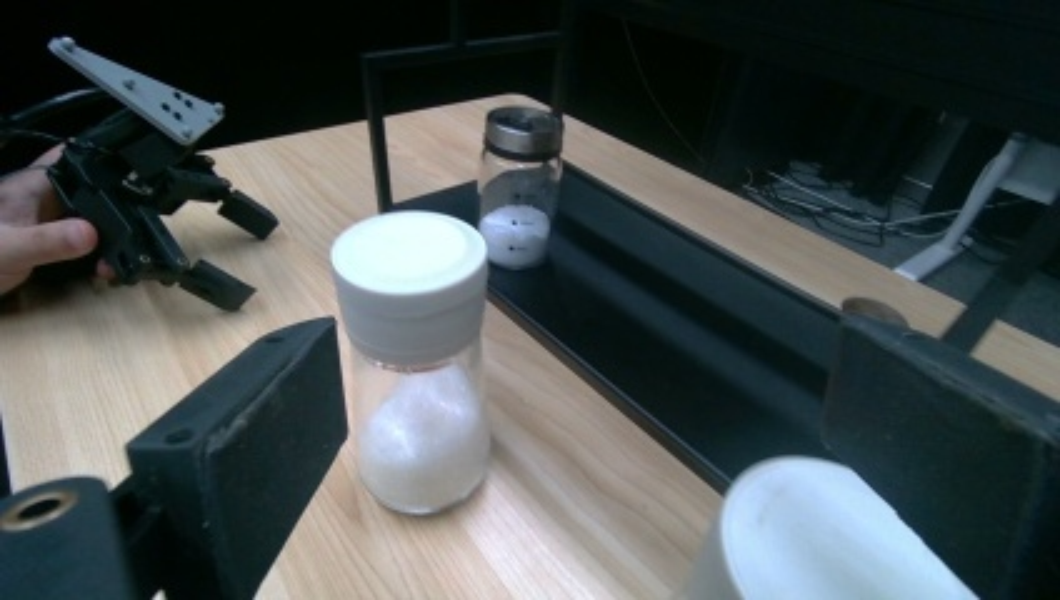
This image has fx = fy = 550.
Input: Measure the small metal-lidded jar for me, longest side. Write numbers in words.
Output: Eleven centimetres.
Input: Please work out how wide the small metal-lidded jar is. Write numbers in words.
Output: Five centimetres.
